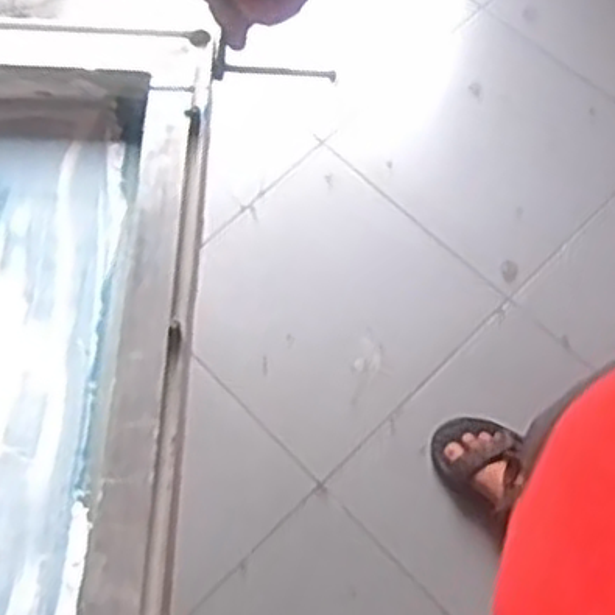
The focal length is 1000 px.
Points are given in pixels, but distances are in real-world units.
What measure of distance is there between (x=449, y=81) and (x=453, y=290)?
0.368m

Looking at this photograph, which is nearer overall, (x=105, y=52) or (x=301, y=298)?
(x=105, y=52)

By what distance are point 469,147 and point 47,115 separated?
1142mm

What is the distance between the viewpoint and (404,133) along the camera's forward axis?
1639mm

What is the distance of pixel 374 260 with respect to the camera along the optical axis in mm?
1563

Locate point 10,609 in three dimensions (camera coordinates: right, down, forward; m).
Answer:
(-0.138, 0.139, 0.475)

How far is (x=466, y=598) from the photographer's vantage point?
53.62 inches

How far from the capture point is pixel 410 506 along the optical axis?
4.628 ft

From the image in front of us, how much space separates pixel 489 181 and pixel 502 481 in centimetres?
49.9

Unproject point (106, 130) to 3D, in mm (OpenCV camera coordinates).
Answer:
(-117, -104, 573)

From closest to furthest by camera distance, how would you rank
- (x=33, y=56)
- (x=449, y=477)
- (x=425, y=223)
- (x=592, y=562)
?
(x=592, y=562) → (x=33, y=56) → (x=449, y=477) → (x=425, y=223)

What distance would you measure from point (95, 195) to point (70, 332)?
8.3cm

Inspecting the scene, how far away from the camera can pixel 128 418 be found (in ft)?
1.590

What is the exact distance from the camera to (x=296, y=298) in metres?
1.523

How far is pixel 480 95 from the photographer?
5.393 feet

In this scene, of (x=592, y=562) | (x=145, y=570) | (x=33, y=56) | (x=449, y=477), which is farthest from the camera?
(x=449, y=477)

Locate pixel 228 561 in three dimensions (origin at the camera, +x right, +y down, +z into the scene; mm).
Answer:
(-107, 337, 1369)

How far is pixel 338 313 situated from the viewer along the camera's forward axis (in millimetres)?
1522

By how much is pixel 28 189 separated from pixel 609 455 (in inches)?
13.81

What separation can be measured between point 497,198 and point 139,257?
115.3 cm

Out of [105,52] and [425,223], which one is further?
[425,223]

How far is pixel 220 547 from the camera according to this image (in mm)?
1374

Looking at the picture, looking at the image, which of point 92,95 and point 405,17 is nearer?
point 92,95
